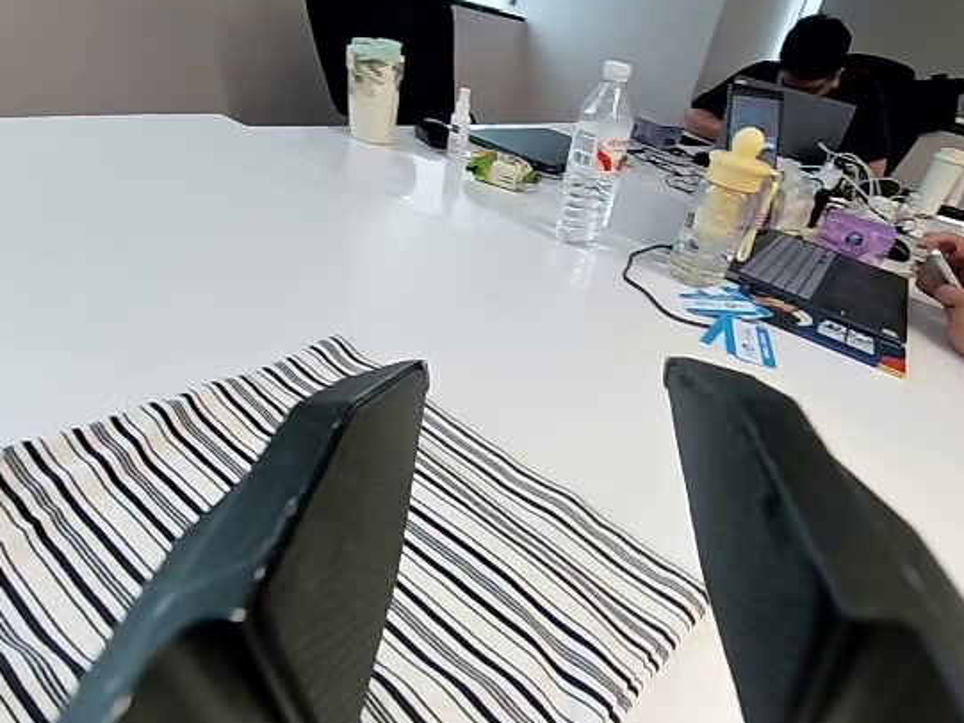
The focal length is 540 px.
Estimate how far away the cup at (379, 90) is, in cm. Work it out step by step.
True span: about 7.4 cm
Endpoints: (348, 90), (398, 90)
Apparent span = 398 - 348 = 50 px
Depth = focal length * true span / apparent span = 540 * 7.4 / 50 = 79.9 cm
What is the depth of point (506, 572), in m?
0.265
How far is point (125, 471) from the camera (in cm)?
27.1
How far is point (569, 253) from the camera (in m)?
0.647
